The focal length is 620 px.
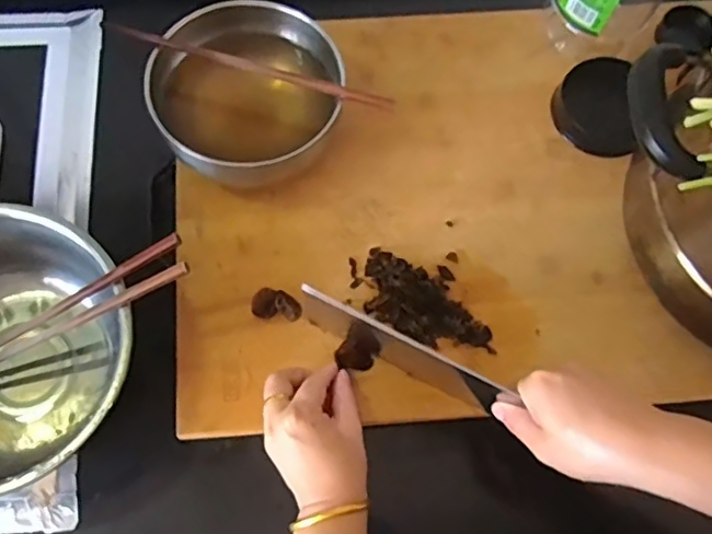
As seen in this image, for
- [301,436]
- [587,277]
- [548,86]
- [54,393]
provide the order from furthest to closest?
[548,86]
[587,277]
[54,393]
[301,436]

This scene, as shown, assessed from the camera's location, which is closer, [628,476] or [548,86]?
[628,476]

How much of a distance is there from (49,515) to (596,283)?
0.472 m

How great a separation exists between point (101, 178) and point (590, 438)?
0.459 m

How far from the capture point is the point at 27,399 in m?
0.468

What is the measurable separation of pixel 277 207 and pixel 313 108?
9.2cm

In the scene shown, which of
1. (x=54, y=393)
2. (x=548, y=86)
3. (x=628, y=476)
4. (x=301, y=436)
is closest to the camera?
(x=628, y=476)

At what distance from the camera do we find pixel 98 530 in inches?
17.30

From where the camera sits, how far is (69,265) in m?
0.479

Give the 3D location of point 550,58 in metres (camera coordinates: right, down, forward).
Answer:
(0.179, -0.191, 0.603)

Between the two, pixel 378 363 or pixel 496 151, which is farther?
pixel 496 151

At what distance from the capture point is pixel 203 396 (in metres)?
0.470

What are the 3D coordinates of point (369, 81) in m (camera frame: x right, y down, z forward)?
(0.012, -0.170, 0.592)

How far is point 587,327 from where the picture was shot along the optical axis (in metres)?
0.512

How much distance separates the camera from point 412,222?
0.538 meters

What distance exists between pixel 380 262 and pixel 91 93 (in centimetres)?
32.1

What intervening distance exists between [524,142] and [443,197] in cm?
9.4

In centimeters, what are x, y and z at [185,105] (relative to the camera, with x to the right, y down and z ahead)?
(-14.3, -13.4, 52.5)

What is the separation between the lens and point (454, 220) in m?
0.539

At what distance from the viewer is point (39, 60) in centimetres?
59.5

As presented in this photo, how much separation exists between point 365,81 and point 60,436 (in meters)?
0.405

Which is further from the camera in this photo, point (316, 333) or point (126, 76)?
point (126, 76)

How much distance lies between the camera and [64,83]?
0.584 meters
